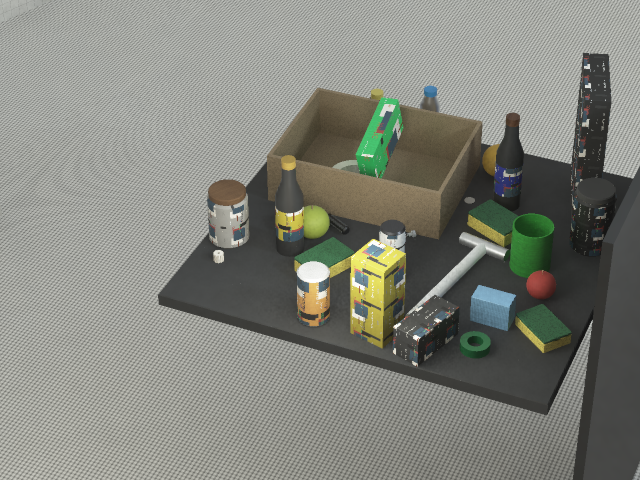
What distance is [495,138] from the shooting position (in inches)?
202.05

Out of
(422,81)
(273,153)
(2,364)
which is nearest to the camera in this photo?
(273,153)

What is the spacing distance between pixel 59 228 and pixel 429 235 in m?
1.598

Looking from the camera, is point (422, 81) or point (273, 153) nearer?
point (273, 153)

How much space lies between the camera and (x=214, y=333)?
172.91 inches

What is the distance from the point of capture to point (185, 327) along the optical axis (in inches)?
173.72

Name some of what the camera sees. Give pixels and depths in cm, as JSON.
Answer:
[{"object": "sponge", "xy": [327, 256], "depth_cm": 341.5}, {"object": "mug", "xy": [531, 244], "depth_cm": 335.7}]

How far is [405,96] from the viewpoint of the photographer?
5.331m

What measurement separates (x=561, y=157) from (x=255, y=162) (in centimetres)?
94.7

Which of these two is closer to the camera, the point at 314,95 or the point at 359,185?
the point at 359,185

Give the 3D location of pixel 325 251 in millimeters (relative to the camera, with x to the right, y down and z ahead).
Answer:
(12, 24, 3429)

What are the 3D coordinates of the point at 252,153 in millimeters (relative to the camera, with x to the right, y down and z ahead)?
(-210, -269, 5074)

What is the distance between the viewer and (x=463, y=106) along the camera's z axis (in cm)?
528.1

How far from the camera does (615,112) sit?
524.7 centimetres

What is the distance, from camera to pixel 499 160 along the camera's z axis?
352.9 cm

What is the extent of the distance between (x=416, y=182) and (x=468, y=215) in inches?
7.59

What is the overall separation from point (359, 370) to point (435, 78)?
1.472 metres

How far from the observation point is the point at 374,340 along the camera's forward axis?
323.8 cm
